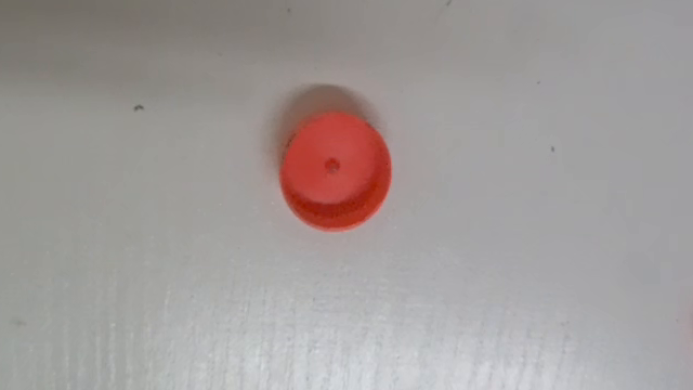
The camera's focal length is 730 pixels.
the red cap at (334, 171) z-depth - 17 cm.
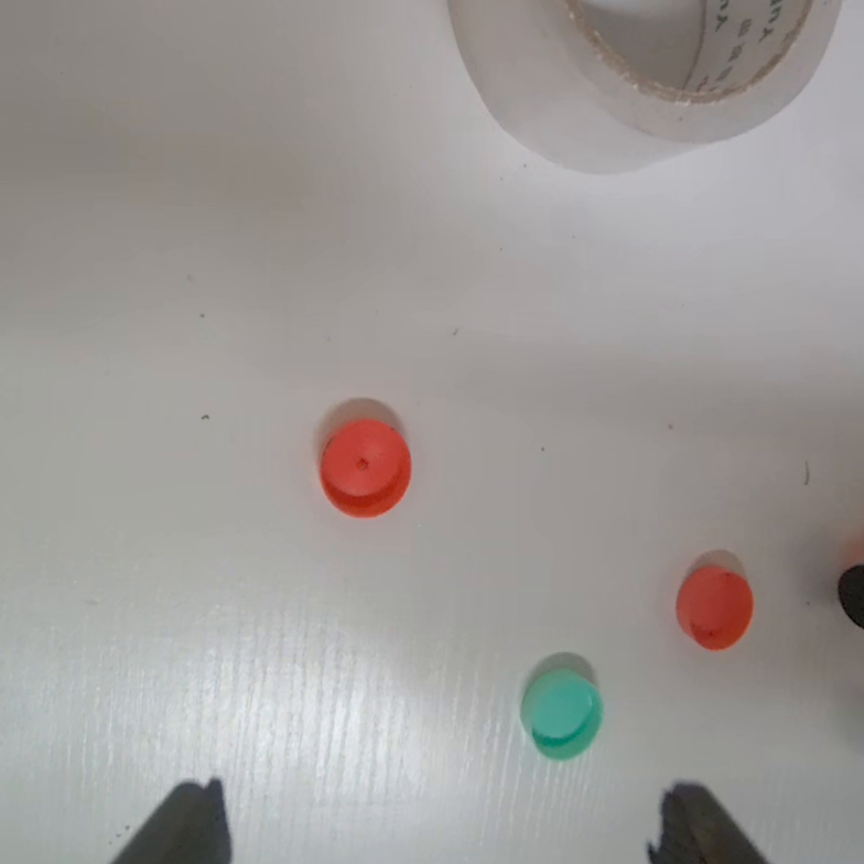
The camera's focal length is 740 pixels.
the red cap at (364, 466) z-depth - 21 cm.
